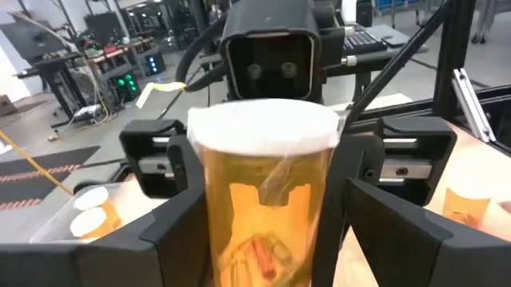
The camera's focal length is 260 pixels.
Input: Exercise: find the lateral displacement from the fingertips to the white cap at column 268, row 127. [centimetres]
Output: 0.7 centimeters left
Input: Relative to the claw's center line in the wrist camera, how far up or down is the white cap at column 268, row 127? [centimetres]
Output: 3.7 centimeters up
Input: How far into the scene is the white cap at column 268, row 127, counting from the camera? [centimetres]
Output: 6.8 centimeters
